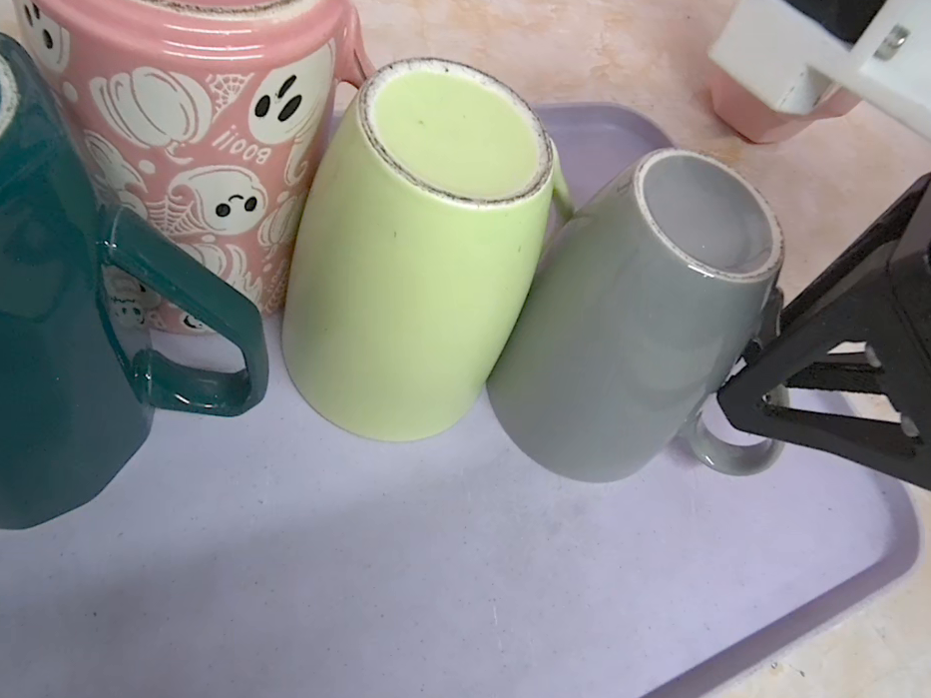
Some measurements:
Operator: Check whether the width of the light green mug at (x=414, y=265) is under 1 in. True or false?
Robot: false
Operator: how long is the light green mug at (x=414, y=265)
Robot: 4.7 in
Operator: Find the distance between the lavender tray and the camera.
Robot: 8.2 in
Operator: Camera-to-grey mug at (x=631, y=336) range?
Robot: 8.0 in
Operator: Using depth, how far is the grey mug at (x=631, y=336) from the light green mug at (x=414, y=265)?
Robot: 2.7 in
